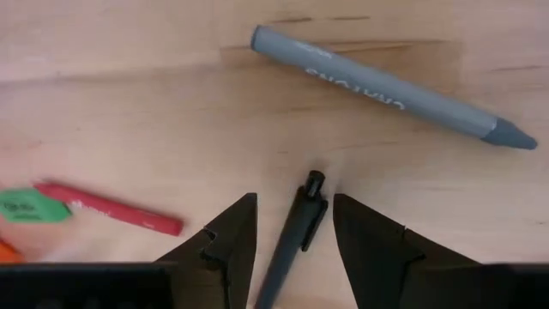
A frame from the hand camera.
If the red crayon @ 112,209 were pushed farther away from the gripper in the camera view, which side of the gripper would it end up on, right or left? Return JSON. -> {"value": "left"}
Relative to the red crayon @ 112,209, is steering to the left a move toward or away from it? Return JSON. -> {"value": "toward"}
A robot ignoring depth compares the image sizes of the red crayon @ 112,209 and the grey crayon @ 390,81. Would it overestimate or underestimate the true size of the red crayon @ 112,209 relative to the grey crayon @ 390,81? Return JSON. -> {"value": "underestimate"}
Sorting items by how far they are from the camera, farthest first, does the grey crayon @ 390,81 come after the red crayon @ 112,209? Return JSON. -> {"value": "yes"}
